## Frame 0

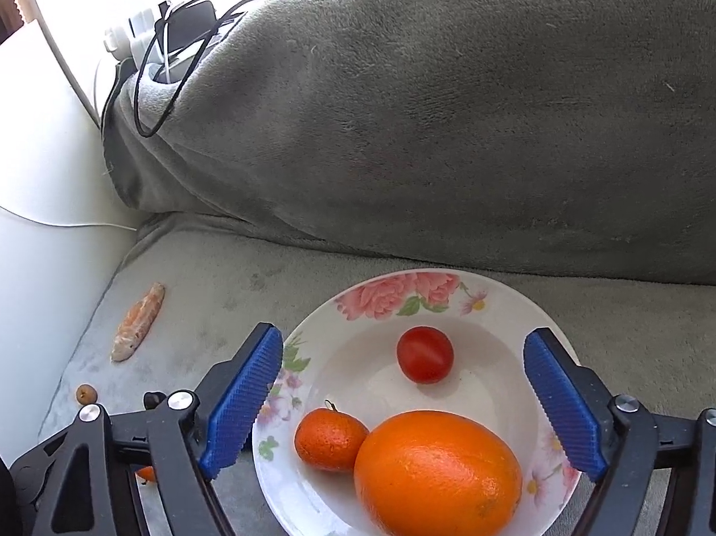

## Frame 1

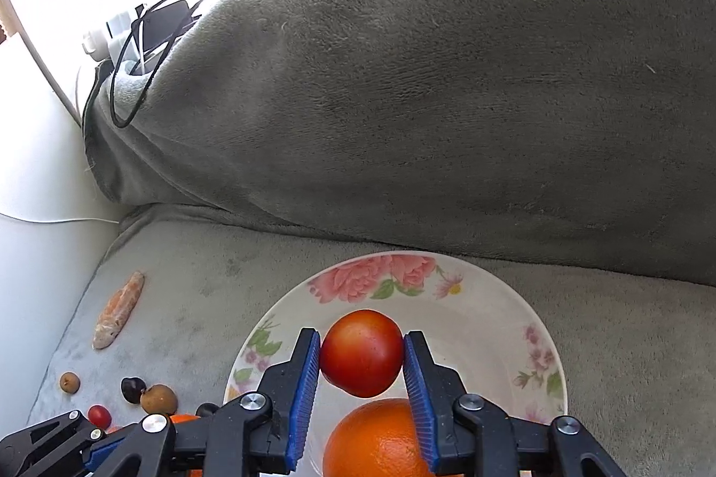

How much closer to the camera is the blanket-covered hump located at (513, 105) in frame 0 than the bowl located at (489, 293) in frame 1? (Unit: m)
0.025 meters
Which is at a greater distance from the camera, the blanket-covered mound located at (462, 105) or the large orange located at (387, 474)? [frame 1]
the blanket-covered mound
